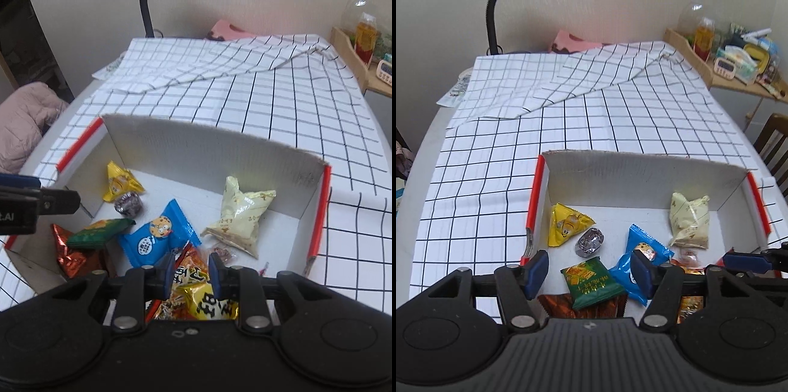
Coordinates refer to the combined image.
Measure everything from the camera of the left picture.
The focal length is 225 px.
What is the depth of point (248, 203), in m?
0.232
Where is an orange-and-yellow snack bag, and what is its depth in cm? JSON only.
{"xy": [197, 298], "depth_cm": 17.6}
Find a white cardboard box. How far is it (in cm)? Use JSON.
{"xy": [197, 145], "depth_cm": 24.7}
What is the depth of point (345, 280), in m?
0.218
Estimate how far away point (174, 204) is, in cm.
27.5
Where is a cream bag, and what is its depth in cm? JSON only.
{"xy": [241, 215], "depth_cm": 22.9}
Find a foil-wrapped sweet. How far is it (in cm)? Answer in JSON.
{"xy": [128, 205], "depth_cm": 28.1}
